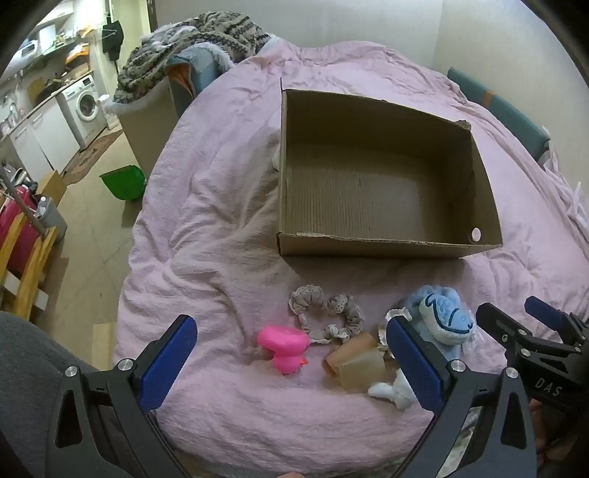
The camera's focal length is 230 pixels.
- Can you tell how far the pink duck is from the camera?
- 0.182m
